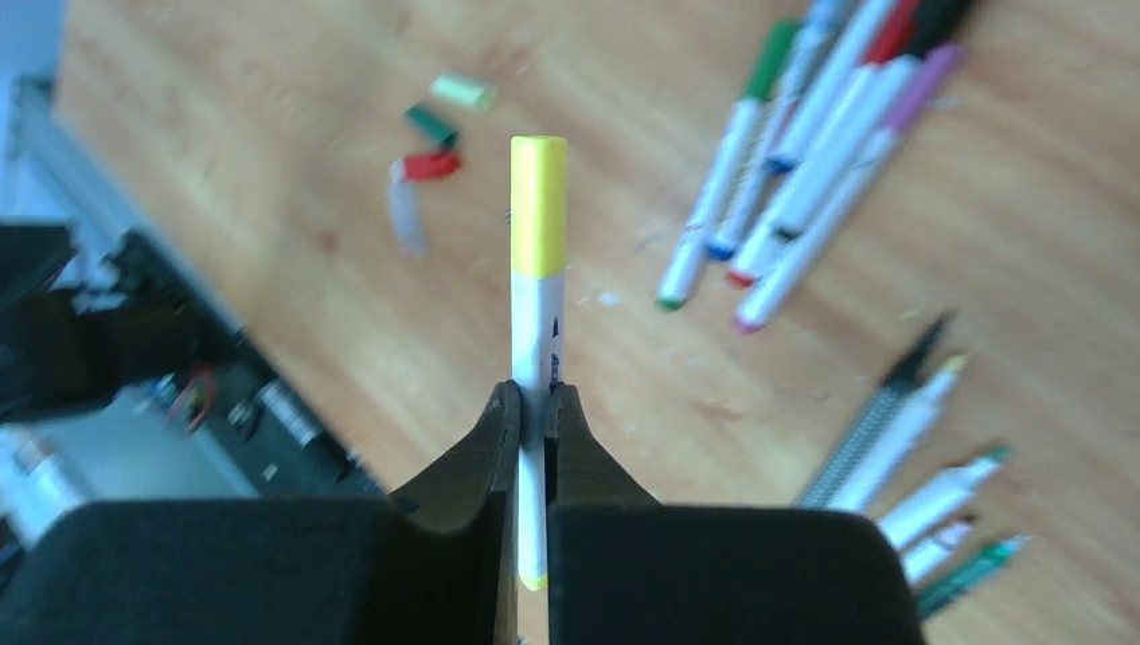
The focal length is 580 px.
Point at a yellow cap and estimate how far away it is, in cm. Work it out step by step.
Location: (535, 151)
Endpoints: (538, 136), (538, 277)
Size in pixels = 277 - 136 = 141 px
True size ~ 2.8 cm
Depth = focal length * true size / size in pixels = 580 * 2.8 / 141 = 11.5 cm
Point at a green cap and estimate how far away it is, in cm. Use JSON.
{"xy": [773, 54], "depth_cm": 21.8}
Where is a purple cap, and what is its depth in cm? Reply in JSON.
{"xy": [944, 59], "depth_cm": 19.1}
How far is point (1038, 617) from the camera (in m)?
0.219
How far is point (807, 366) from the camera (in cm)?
24.2
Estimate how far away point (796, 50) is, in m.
0.213
